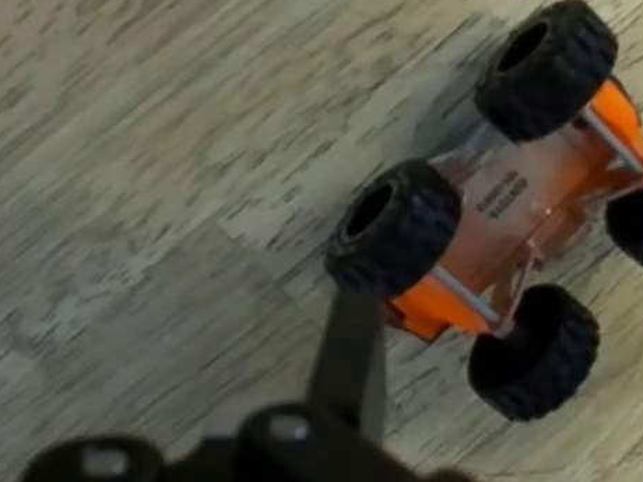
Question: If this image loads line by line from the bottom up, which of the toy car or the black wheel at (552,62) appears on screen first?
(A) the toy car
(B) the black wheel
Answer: A

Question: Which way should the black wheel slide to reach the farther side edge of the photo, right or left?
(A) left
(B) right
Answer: A

